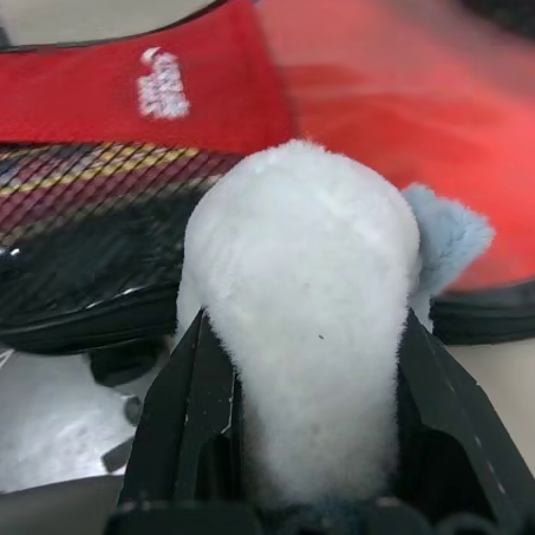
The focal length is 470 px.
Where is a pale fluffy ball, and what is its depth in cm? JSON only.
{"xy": [299, 291], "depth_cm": 6.8}
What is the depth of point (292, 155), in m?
0.079
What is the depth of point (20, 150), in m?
0.154
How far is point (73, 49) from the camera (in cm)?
17.2
